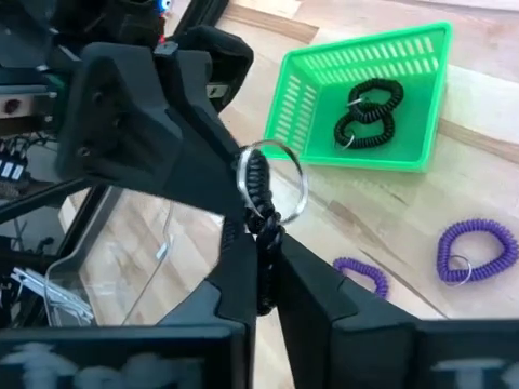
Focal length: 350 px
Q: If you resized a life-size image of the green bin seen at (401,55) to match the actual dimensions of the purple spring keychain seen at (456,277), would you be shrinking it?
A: yes
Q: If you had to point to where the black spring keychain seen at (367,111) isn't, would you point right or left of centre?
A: left
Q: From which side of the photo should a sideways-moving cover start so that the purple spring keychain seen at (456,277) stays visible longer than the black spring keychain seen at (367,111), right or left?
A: left
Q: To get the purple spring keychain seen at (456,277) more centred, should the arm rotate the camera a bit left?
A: no
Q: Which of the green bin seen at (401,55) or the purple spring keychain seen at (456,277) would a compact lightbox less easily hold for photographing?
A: the green bin
